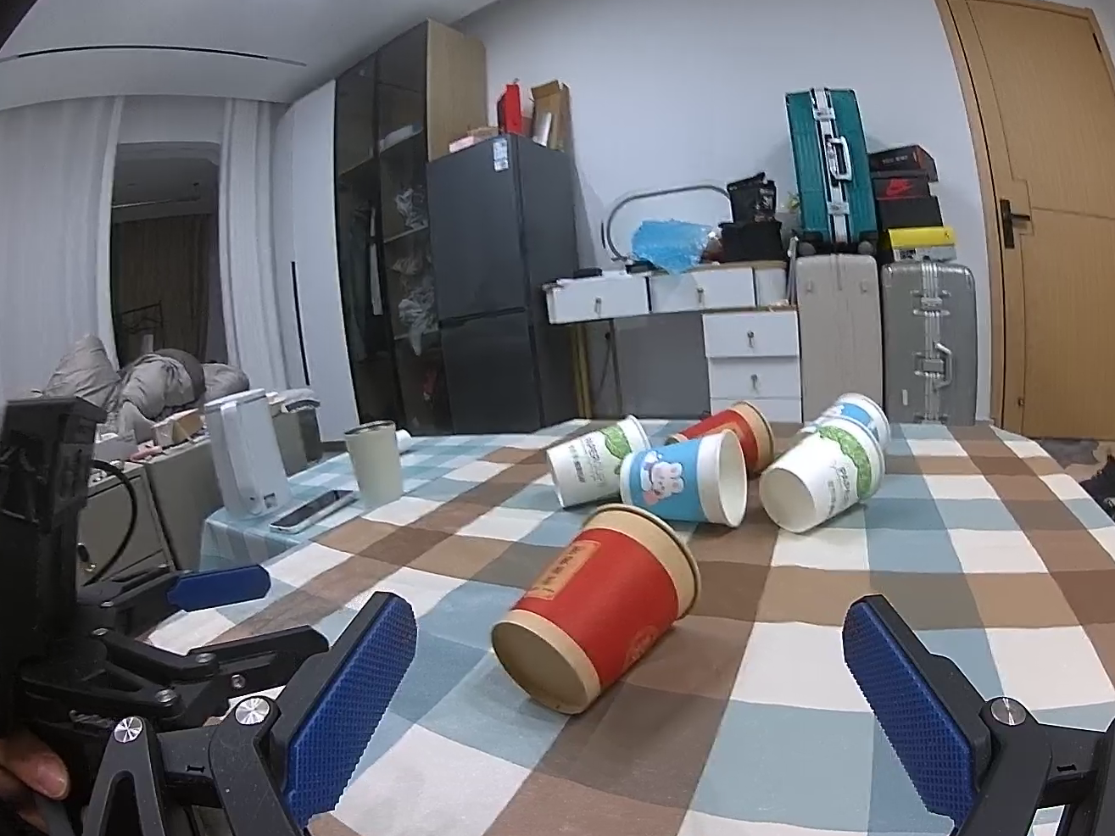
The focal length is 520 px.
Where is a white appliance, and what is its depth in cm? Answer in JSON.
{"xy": [249, 469], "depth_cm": 77.9}
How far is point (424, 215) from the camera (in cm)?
233.7
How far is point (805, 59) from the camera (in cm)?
180.2
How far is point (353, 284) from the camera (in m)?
2.677
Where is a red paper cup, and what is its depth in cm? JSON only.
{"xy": [627, 576], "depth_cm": 21.7}
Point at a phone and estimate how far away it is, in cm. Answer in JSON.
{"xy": [292, 522], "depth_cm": 75.6}
